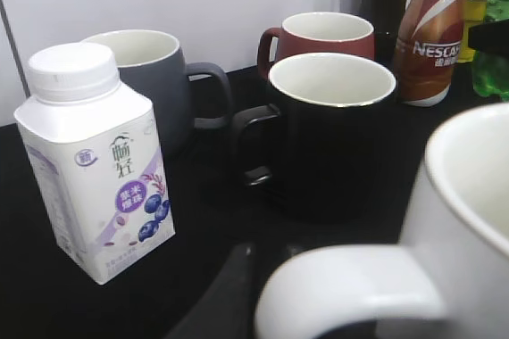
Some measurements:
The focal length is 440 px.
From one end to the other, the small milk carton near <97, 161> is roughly 12 cm.
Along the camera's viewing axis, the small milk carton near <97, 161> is 21 cm out.
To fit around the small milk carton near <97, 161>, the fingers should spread 7 cm.
